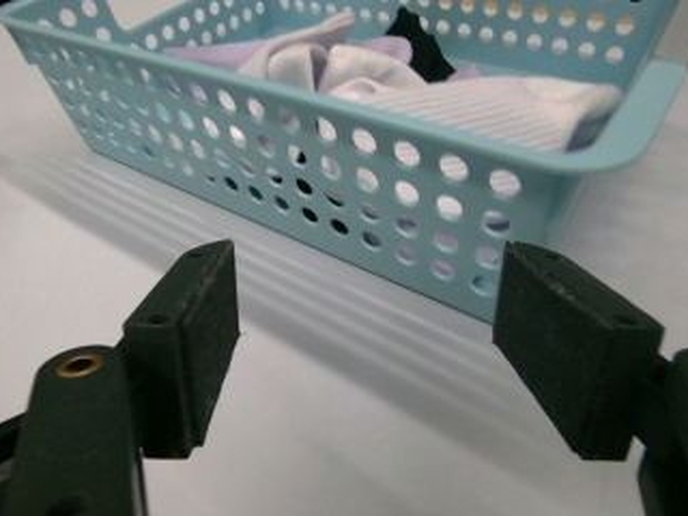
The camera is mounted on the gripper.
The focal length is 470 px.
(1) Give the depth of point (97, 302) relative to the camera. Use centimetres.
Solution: 20.1 centimetres
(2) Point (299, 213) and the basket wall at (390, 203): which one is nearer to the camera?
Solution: the basket wall at (390, 203)
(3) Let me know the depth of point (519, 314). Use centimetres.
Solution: 9.4 centimetres
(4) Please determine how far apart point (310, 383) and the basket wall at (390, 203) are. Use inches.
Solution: 2.8 inches
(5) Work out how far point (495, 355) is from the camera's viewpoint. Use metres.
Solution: 0.172 metres
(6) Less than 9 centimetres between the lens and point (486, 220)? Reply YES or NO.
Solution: NO
